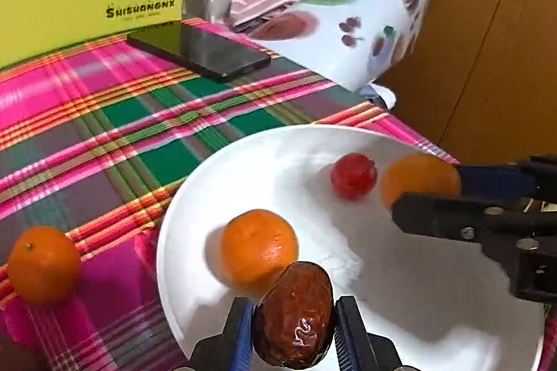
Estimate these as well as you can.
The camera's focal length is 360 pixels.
Q: Would a robot that picked up the brown date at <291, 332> and carried it to the mandarin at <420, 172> need to move it farther from the camera or closer to the camera?
A: Farther
Q: The brown date is the goal: which vertical direction on screen gets the mandarin there?
A: Down
Q: The plaid cloth at <84, 140> doesn't move. Which way, right or left, does the brown date need to travel in the image to reach it?
A: Left
Q: In this wrist-camera shot, is the plaid cloth at <84, 140> to the right or the left of the red tomato at <352, 172>?
A: Left
Q: To get to the plaid cloth at <84, 140>, must the mandarin move right or left in the picture?
A: Left
Q: To be placed on the brown date, does the plaid cloth at <84, 140> have to go down or up in the frame?
A: Down
